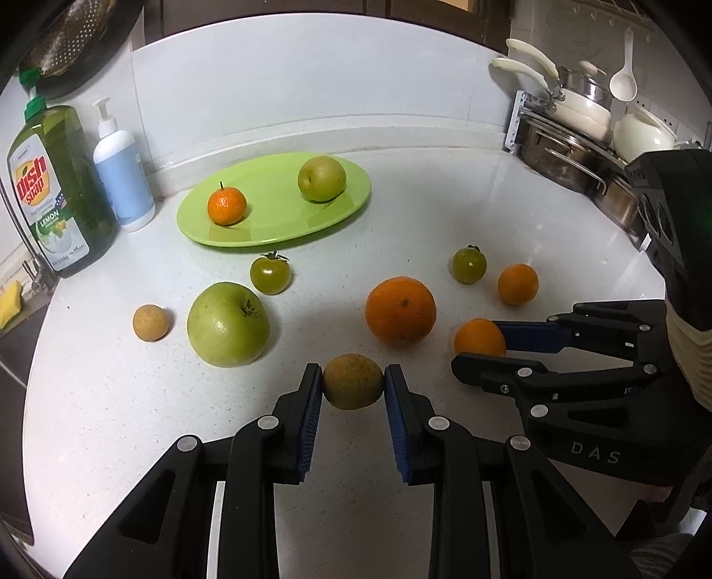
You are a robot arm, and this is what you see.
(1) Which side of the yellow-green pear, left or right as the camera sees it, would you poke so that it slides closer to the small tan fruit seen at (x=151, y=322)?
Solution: Right
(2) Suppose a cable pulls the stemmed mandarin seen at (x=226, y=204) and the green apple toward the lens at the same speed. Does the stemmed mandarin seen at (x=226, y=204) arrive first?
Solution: No
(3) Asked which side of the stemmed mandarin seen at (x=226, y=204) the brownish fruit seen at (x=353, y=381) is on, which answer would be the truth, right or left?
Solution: Right
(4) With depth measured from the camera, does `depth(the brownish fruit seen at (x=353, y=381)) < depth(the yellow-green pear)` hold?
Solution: Yes
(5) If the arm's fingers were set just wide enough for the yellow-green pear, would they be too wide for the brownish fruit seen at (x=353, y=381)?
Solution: Yes
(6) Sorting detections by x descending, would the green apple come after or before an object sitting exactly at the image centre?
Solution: After
